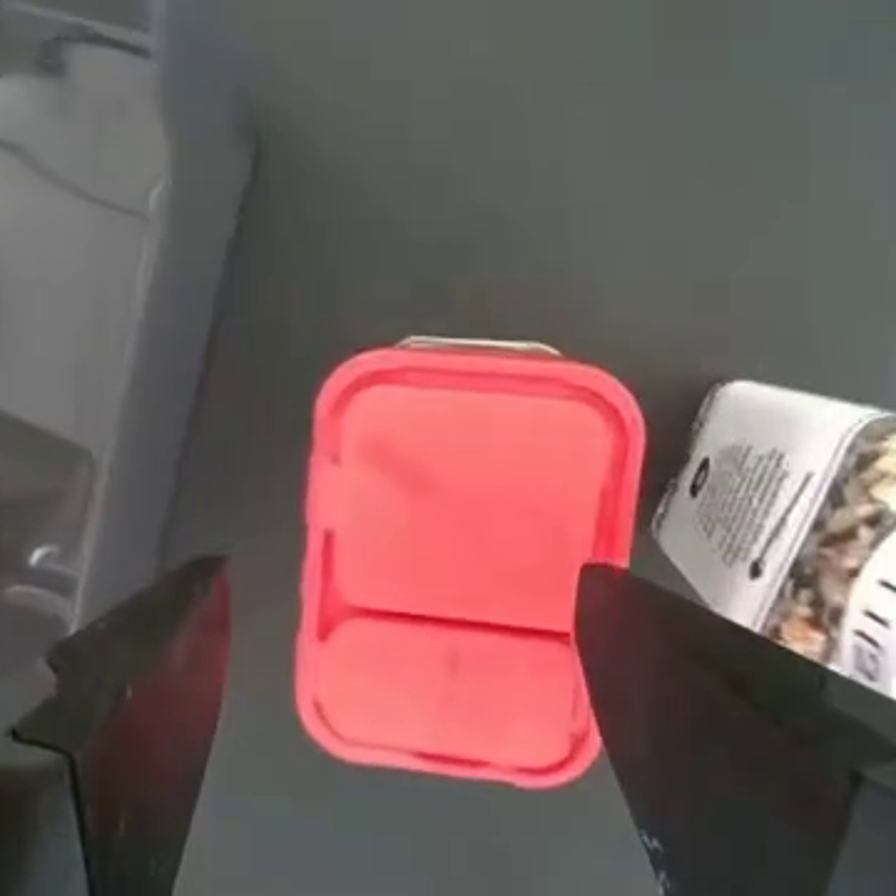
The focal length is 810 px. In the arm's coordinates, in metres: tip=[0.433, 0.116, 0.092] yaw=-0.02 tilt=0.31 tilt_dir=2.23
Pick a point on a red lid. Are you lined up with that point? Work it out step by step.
Red lid: pixel (476, 444)
Where the gripper would land: (417, 567)
Offset right in the picture ≈ 0.009 m
Offset up in the picture ≈ 0.018 m
Picture right, in the arm's axes = (cos(yaw), sin(yaw)) = (cos(-0.02), sin(-0.02)) = (1.000, -0.020)
Picture up, in the arm's axes = (-sin(yaw), cos(yaw)) = (0.020, 1.000)
Move = offset right × picture right + offset up × picture up = 0.009 × (1.000, -0.020) + 0.018 × (0.020, 1.000) = (0.009, 0.018) m
Goal = tip + move = (0.433, 0.116) + (0.009, 0.018) = (0.442, 0.134) m
Distance to move = √(0.009² + 0.018²) = 0.02012 m
Lined up (within 0.02 m)? 0.02012 ≥ 0.02, so no
